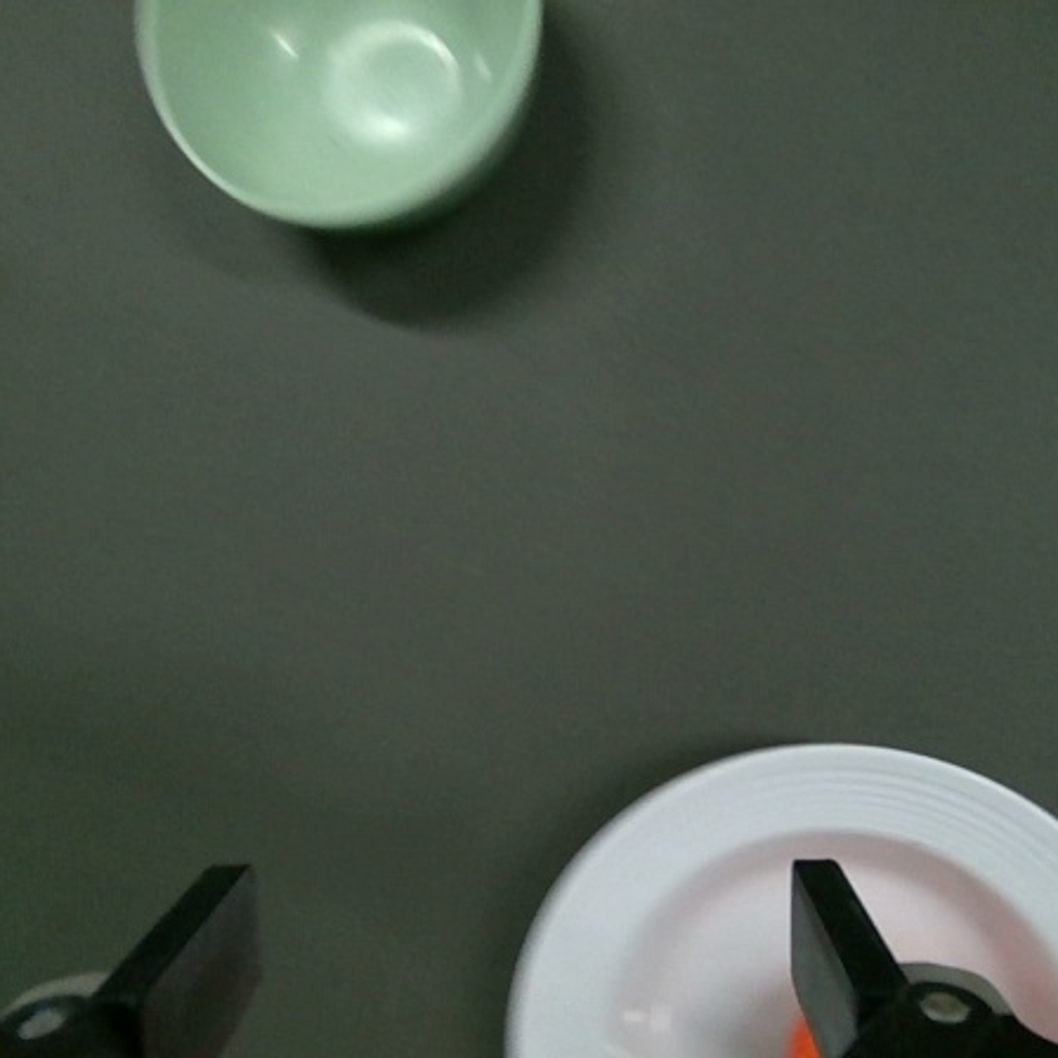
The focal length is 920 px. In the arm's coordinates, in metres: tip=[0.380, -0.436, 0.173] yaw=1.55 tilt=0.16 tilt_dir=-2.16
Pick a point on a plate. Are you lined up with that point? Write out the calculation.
Plate: pixel (721, 945)
Going straight down, the gripper lands at: (627, 740)
Gap right in the image ≈ 0.034 m
Gap up in the image ≈ -0.075 m
Image right, in the arm's axes = (cos(yaw), sin(yaw)) = (cos(1.55), sin(1.55)) = (0.021, 1.000)
Image up, in the arm's axes = (-sin(yaw), cos(yaw)) = (-1.000, 0.021)
Move = gap right · image right + gap up · image up = 0.034 · (0.021, 1.000) + (-0.075) · (-1.000, 0.021) = (0.076, 0.032) m
Target = tip + move = (0.380, -0.436) + (0.076, 0.032) = (0.456, -0.404) m
Distance to move = √(0.076² + 0.032²) = 0.082 m
Lined up (within 0.02 m)? 0.082 ≥ 0.02, so no
